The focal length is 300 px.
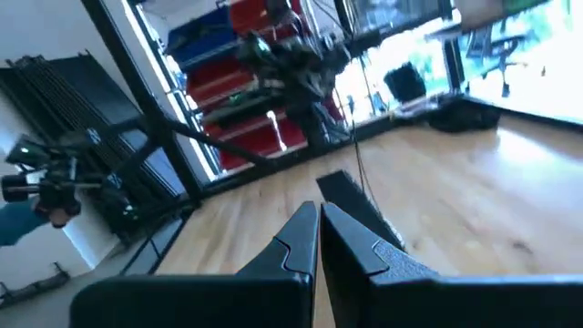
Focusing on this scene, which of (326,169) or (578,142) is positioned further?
(326,169)

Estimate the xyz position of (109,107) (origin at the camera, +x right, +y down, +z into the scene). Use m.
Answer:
(-1.396, -0.447, 2.248)

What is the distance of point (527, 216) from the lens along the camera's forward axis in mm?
321

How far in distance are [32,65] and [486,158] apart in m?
2.720

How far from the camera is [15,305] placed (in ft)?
5.805

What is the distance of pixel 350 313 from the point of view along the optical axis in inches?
2.72

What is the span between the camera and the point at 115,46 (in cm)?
67.3

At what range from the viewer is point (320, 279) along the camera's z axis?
0.352 m

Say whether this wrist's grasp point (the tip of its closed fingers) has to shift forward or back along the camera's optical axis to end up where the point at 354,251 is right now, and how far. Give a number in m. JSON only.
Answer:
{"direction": "back", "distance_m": 0.041}

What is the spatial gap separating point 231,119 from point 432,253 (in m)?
0.779

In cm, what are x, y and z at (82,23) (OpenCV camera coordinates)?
(-158.0, -107.3, 220.5)

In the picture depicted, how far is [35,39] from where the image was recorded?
209.0 centimetres

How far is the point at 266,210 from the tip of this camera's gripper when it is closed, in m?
0.470

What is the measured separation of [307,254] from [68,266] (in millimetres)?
2436

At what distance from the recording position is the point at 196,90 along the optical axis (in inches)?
70.81

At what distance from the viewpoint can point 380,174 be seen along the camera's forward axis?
0.537 metres

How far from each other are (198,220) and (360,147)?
0.405 metres

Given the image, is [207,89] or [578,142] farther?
[207,89]

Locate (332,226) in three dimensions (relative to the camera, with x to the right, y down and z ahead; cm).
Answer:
(1.1, 1.7, 8.3)

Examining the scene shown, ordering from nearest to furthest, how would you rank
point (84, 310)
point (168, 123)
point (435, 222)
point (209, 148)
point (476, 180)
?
point (84, 310), point (435, 222), point (476, 180), point (168, 123), point (209, 148)

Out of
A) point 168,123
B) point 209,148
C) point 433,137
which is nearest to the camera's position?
point 433,137

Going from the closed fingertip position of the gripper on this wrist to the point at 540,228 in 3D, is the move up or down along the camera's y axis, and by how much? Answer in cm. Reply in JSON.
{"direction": "down", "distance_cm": 4.6}

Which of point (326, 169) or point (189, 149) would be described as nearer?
point (326, 169)

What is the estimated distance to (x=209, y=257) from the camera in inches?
19.36

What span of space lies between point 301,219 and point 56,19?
9.436ft

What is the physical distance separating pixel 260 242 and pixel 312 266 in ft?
1.415

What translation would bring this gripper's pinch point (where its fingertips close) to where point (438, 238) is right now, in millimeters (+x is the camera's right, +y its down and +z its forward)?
(161, 66, 233)
